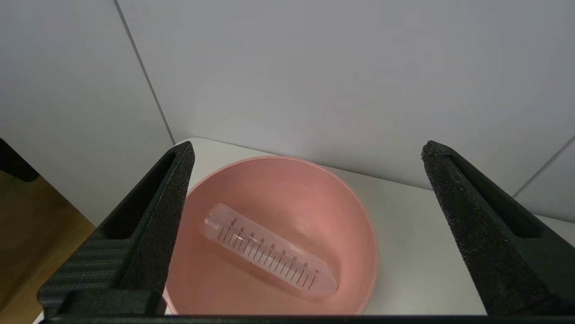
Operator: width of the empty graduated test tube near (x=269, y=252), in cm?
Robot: 2.9 centimeters
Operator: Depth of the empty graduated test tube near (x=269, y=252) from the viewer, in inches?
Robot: 9.2 inches
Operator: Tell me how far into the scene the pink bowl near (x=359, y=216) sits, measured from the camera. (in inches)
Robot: 8.9 inches
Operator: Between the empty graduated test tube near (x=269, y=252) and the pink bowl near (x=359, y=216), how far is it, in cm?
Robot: 7.7 centimeters
